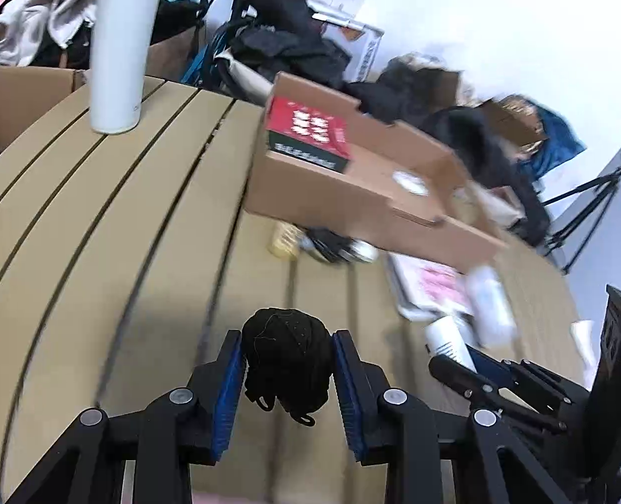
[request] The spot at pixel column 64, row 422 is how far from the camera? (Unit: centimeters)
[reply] Its depth is about 11.9 centimeters.
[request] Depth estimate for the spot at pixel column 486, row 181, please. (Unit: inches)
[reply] Looks like 21.5 inches.
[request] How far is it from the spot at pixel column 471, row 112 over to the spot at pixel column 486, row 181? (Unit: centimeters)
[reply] It comes to 14.9 centimeters.
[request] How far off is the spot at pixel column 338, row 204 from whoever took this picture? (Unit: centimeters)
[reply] I'd say 27.7 centimeters.
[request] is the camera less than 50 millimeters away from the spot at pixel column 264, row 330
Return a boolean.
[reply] False
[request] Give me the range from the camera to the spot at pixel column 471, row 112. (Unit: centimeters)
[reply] 47.0 centimeters.
